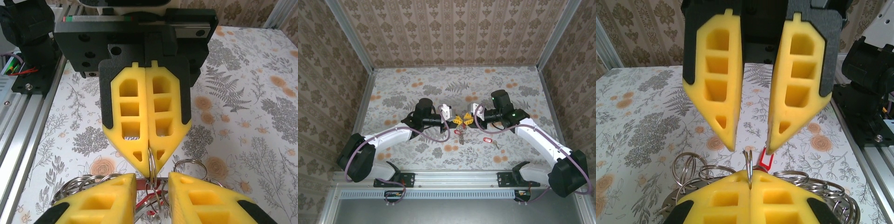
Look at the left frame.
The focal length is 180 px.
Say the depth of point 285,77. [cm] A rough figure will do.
49 centimeters.

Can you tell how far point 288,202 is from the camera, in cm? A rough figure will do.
29 centimeters.

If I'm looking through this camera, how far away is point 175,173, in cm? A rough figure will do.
9 centimeters.

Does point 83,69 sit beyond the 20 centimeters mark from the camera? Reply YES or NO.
NO.

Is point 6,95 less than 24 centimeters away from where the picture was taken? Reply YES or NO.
NO.

